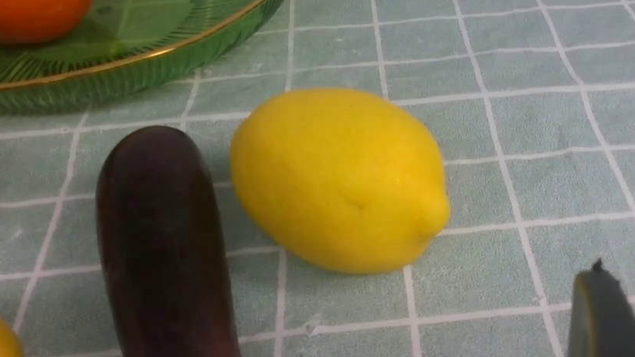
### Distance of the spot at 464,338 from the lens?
Roughly 250 mm

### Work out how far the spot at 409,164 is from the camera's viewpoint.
Roughly 238 mm

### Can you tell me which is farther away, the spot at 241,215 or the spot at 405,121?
The spot at 241,215

